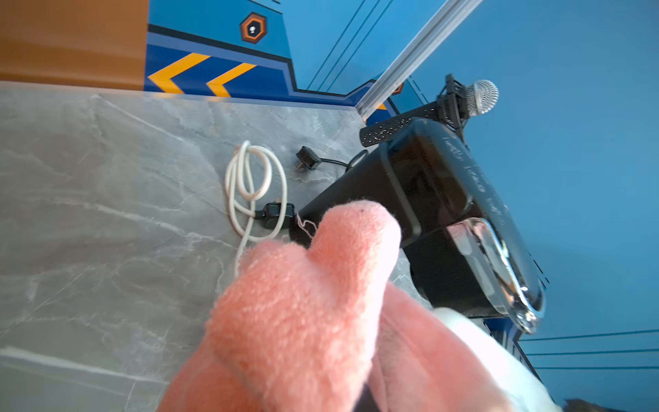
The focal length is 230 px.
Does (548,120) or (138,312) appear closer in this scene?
(138,312)

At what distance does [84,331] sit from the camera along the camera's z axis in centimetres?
19.3

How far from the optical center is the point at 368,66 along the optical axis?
1.958 ft

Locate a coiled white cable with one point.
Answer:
[250, 185]

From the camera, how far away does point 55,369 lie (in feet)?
0.580

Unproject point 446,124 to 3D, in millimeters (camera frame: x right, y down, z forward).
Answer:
(214, -126, 396)

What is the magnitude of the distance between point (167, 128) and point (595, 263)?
85.5cm

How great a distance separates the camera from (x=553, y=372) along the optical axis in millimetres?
591

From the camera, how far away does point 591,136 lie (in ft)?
1.523

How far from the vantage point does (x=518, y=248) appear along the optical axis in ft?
0.690

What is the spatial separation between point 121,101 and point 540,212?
82.4 centimetres

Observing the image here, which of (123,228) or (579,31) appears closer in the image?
(123,228)

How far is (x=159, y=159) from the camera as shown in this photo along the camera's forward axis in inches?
11.53

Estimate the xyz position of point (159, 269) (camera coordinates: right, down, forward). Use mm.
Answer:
(-171, 66, 243)

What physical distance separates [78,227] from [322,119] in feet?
1.517

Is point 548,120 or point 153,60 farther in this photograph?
point 548,120

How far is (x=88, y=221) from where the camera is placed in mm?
226

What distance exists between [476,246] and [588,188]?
1.716ft
